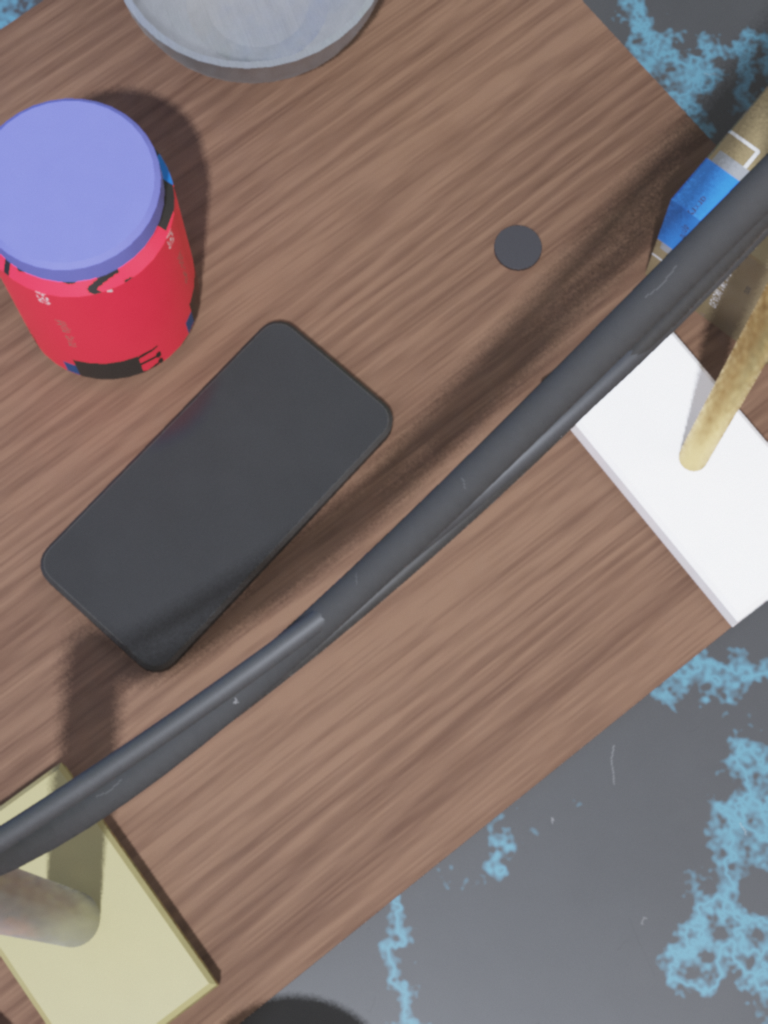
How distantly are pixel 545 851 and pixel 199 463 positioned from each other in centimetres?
20.8

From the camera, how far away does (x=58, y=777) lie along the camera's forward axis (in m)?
0.684

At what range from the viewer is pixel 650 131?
77.3 cm

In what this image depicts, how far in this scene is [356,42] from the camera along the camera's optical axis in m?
0.785

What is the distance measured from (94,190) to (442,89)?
202 mm

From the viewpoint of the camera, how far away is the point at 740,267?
69.1cm

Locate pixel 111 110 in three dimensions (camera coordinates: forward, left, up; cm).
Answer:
(65.0, 9.9, 14.6)

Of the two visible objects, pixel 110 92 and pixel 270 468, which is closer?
pixel 270 468

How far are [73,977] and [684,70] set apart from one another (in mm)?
459

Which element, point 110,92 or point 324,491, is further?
point 110,92

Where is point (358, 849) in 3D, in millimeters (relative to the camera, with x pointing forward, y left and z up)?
(691, 10, -131)

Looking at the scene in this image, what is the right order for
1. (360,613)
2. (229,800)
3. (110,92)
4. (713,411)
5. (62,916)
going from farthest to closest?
(110,92)
(229,800)
(713,411)
(62,916)
(360,613)

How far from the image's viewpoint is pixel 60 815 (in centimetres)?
50.7

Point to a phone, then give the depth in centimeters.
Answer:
(216, 496), 72.1 centimeters

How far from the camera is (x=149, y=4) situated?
766 millimetres

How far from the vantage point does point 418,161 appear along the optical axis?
77.0 centimetres

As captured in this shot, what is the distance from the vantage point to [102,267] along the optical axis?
0.640m

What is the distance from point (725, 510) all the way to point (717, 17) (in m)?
0.233

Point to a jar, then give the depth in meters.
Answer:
[93,239], 0.636 meters
